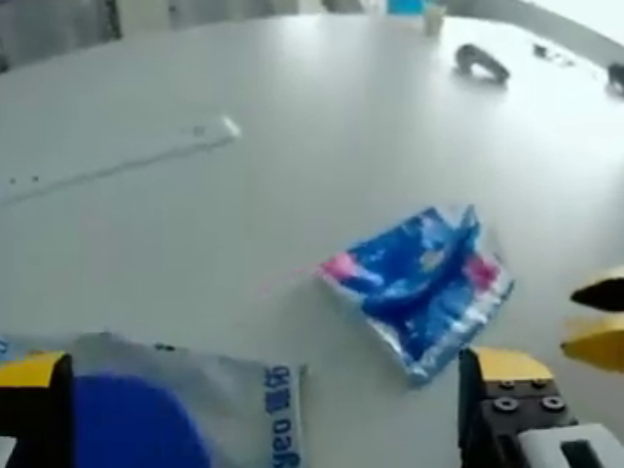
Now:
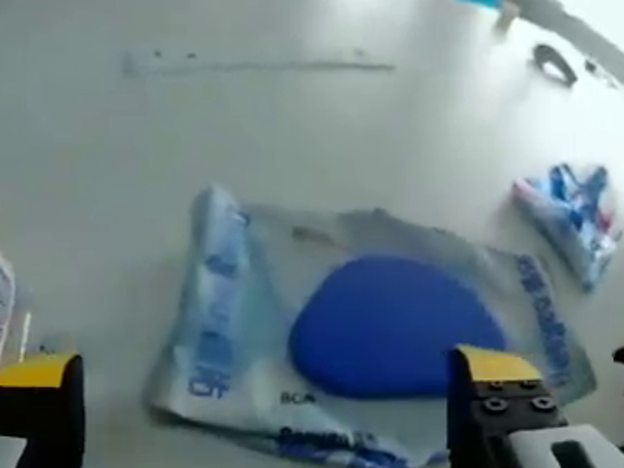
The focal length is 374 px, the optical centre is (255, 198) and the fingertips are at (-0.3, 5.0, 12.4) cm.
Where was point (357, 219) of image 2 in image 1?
[90, 340]
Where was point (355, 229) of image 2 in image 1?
[90, 350]
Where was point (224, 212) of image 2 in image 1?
out of view
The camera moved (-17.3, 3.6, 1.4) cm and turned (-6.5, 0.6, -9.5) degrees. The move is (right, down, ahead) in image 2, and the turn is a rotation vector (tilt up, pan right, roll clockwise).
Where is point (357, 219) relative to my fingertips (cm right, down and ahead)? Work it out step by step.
In image 1: (90, 340)
Lens distortion: too large to triangulate
Estimated depth: about 19.9 cm
Right of the camera: about 5.6 cm
Down from the camera: about 1.1 cm
From the fingertips = (right, down, depth) - fingertips = (5.6, 1.1, 19.9) - (-0.3, 5.0, 12.4) = (5.9, -3.9, 7.5) cm
Would closing now pinch that exact spot? no
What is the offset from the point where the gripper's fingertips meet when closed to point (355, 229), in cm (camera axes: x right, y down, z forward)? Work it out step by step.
In image 1: (90, 350)
Lens distortion: too large to triangulate
Estimated depth: about 19.4 cm
Right of the camera: about 5.4 cm
Down from the camera: about 1.7 cm
From the fingertips = (right, down, depth) - fingertips = (5.4, 1.7, 19.4) - (-0.3, 5.0, 12.4) = (5.7, -3.3, 7.0) cm
Would closing now pinch that exact spot? no
